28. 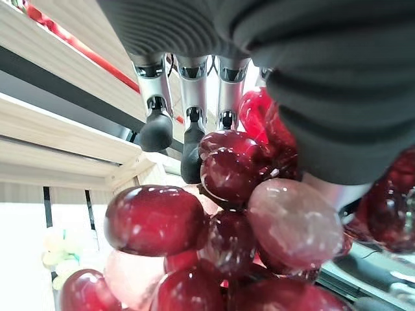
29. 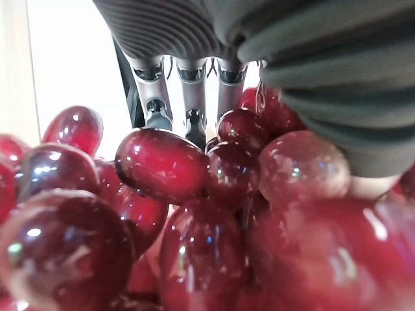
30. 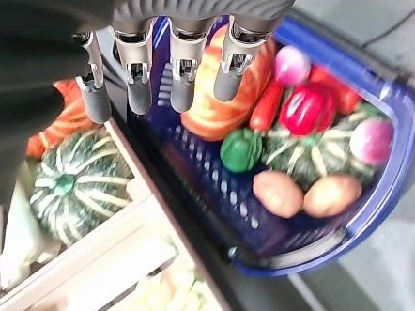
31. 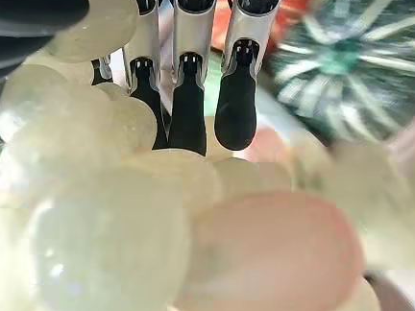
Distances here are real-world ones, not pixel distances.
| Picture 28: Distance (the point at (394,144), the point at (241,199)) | 4.9 centimetres |
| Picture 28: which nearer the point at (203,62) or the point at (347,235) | the point at (347,235) |
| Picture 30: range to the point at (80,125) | 58.2 centimetres |
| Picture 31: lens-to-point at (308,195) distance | 7.7 centimetres |
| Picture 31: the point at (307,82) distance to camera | 43.1 centimetres |
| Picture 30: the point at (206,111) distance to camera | 54.6 centimetres |
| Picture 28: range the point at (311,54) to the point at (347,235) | 7.6 centimetres |
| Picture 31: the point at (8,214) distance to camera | 5.4 centimetres |
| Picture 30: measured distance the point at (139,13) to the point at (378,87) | 31.4 centimetres |
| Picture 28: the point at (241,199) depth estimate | 8.1 centimetres |
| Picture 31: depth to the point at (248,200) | 6.4 centimetres |
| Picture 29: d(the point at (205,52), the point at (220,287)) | 8.5 centimetres |
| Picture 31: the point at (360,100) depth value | 39.0 centimetres |
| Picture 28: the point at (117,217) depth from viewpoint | 6.5 centimetres |
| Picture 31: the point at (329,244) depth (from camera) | 7.3 centimetres |
